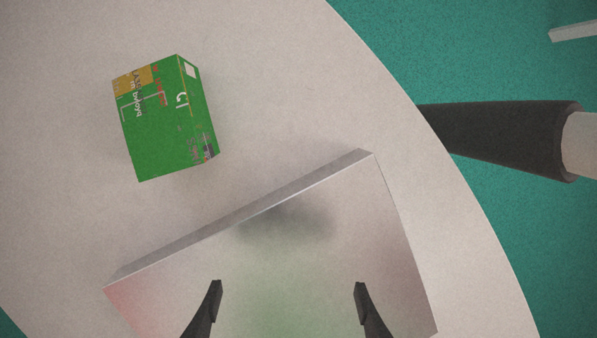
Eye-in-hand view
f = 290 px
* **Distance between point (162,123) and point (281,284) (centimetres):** 12.3
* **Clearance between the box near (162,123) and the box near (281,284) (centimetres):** 4.1
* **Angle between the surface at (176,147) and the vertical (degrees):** 90
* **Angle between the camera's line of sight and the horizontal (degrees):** 79
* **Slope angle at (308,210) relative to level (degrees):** 0
